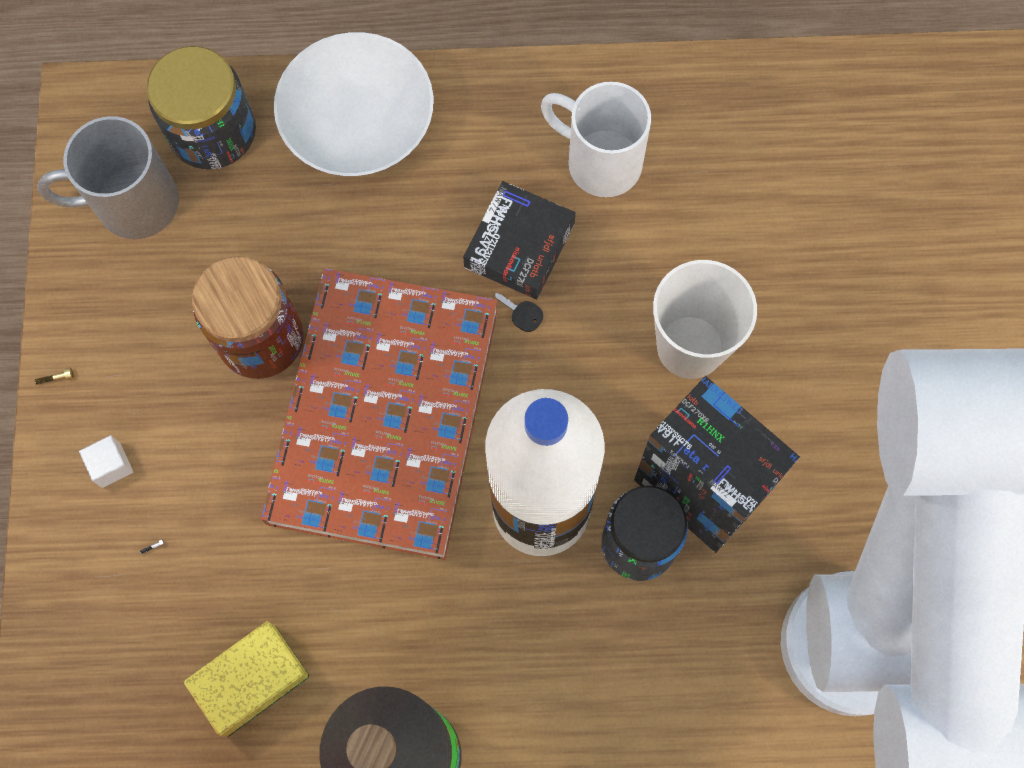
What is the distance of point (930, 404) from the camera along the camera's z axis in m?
0.80

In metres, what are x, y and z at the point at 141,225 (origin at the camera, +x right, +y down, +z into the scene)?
(-0.349, -0.149, 1.263)

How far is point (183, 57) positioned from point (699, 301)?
526 mm

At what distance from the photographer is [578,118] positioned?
1253mm

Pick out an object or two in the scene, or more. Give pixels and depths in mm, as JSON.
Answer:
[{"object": "bowl", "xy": [353, 104], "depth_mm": 1322}, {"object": "bolt", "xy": [57, 376], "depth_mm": 1241}]

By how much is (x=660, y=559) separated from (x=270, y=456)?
37.5cm

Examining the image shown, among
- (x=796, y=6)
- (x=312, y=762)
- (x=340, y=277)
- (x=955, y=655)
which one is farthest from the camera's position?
(x=796, y=6)

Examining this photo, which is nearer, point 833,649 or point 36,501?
point 833,649

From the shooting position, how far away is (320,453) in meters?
1.20

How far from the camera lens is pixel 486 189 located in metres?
1.30

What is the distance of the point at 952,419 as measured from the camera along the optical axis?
0.79 m

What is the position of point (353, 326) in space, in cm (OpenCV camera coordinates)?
(-14.5, -5.3, 122.9)

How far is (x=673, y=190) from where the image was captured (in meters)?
1.30

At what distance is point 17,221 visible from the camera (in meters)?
2.17

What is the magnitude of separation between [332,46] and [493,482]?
1.753ft

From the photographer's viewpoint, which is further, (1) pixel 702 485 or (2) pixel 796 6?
(2) pixel 796 6

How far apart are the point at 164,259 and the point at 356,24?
110.0cm

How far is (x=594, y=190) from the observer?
1286mm
